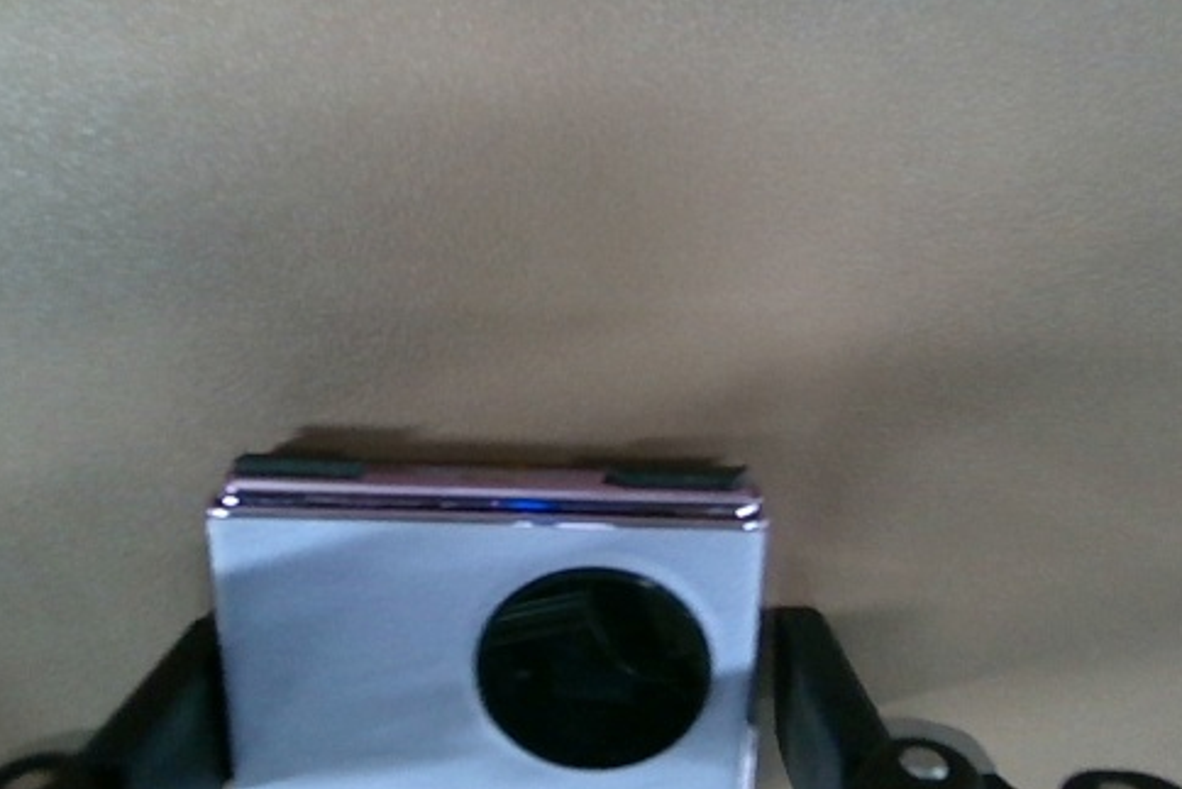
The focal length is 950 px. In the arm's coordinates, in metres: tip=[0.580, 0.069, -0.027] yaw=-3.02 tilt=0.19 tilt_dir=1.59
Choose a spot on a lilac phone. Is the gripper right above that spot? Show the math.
Lilac phone: pixel (374, 663)
Going straight down, the gripper lands at: (514, 637)
Offset right in the image ≈ -0.016 m
Offset up in the image ≈ 0.020 m (as if seen from straight overhead; perspective puts the point's pixel below the landing spot)
Image right, in the arm's axes = (cos(yaw), sin(yaw)) = (cos(-3.02), sin(-3.02)) = (-0.993, -0.121)
Image up, in the arm's axes = (-sin(yaw), cos(yaw)) = (0.121, -0.993)
Move = offset right * image right + offset up * image up = -0.016 * (-0.993, -0.121) + 0.020 * (0.121, -0.993) = (0.018, -0.018) m
New position = tip + move = (0.580, 0.069) + (0.018, -0.018) = (0.598, 0.051) m
Distance to move = sqrt(0.018^2 + (-0.018)^2) = 0.025 m
Lined up (within 0.02 m)? 0.025 >= 0.02, so no
